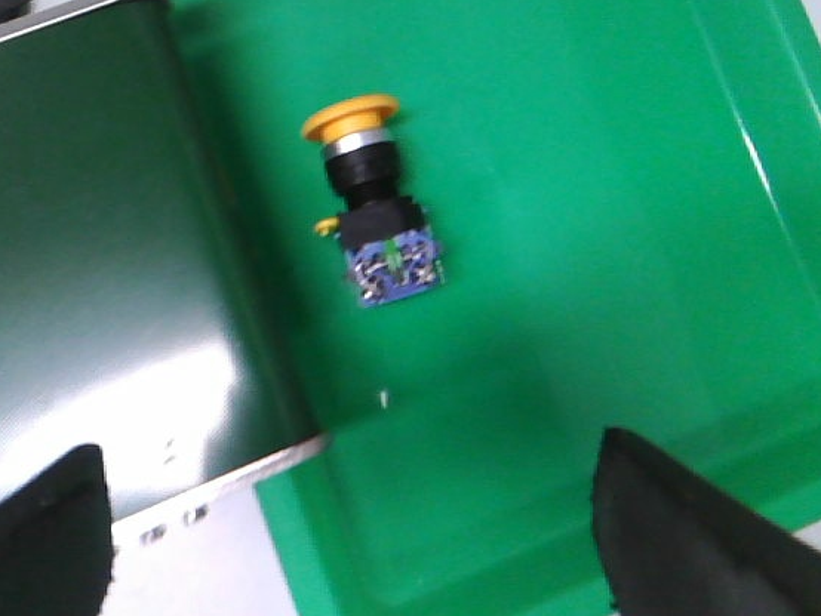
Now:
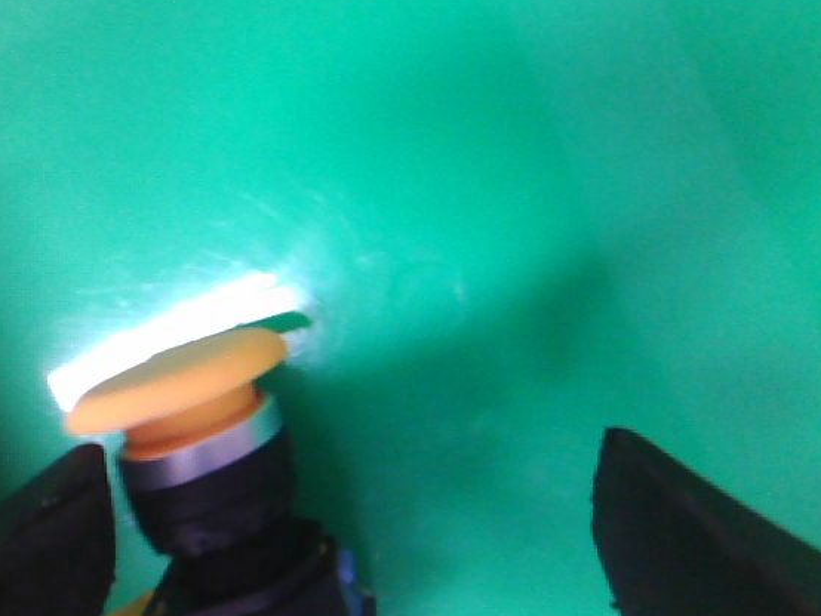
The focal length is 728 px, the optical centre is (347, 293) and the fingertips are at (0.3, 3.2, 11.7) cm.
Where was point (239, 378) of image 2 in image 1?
[374, 103]
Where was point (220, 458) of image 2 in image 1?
[365, 141]
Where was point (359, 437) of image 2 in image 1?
[429, 173]
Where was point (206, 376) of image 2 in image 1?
[360, 101]
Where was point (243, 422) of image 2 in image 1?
[375, 131]
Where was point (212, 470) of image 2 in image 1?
[361, 146]
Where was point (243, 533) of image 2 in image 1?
[377, 178]
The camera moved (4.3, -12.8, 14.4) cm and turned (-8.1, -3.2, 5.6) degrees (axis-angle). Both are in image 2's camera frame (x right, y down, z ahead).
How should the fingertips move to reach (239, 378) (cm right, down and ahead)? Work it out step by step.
Match in image 1: (374, 103)
Lens distortion: small
Without the rotation = (374, 103) rotated by (8.1, 3.2, -5.6) degrees = (392, -16)
Disparity in y = -16 - 378 = -394 px
Pixels from centre = -16 - 293 = -309 px
Depth = (focal length * move down - pixels from centre * move ahead) / disparity = (728 * (-12.8) - (-309) * 14.4) / (-394) = (-9318.4 - (-4449.6)) / (-394) = -4868.8 / (-394) = 12.4 cm
Right of the camera = (x - centre x) * depth / focal length = (239 - 347) * 12.4 / 728 = -1.8 cm
Down from the camera = (y - centre y) * depth / focal length = (378 - 293) * 12.4 / 728 = 1.4 cm
Offset = (right, down, depth) - fingertips = (-1.8, 1.4, 12.4) - (0.3, 3.2, 11.7) = (-2.1, -1.8, 0.7) cm
Between the fingers? maybe
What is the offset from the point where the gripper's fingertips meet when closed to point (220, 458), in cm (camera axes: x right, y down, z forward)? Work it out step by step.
Match in image 1: (365, 141)
Lens distortion: small
Without the rotation = (365, 141) rotated by (8.1, 3.2, -5.6) degrees = (387, 26)
Disparity in y = 26 - 458 = -432 px
Pixels from centre = 26 - 293 = -267 px
Depth = (focal length * move down - pixels from centre * move ahead) / disparity = (728 * (-12.8) - (-267) * 14.4) / (-432) = (-9318.4 - (-3844.8)) / (-432) = -5473.6 / (-432) = 12.7 cm
Right of the camera = (x - centre x) * depth / focal length = (220 - 347) * 12.7 / 728 = -2.2 cm
Down from the camera = (y - centre y) * depth / focal length = (458 - 293) * 12.7 / 728 = 2.9 cm
Offset = (right, down, depth) - fingertips = (-2.2, 2.9, 12.7) - (0.3, 3.2, 11.7) = (-2.5, -0.3, 1.0) cm
Between the fingers? maybe
